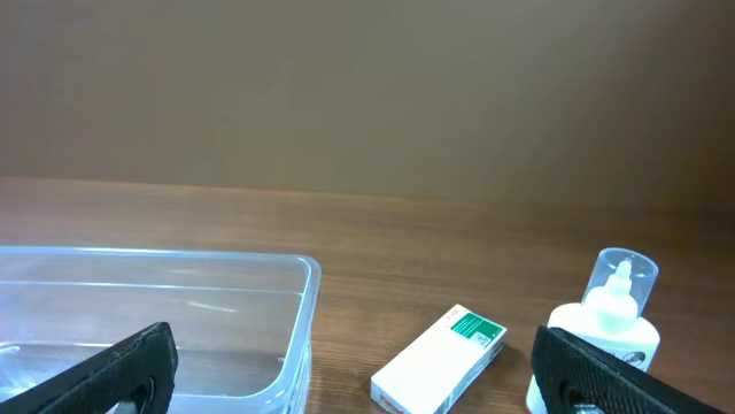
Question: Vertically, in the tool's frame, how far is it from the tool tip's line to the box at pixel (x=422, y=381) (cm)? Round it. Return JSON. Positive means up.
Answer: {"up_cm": -16}

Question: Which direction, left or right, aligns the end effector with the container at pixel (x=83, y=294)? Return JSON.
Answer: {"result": "left"}

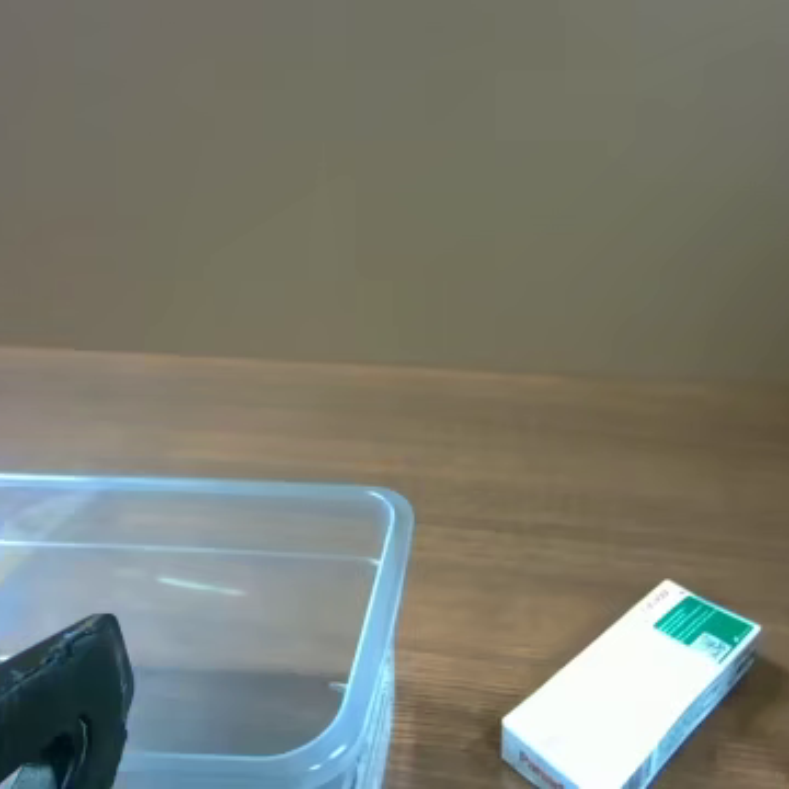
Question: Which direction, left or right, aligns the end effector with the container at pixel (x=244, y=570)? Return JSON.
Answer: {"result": "left"}

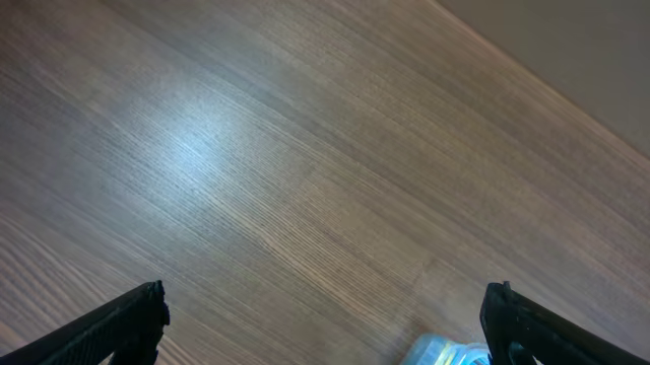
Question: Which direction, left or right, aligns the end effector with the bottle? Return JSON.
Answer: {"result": "right"}

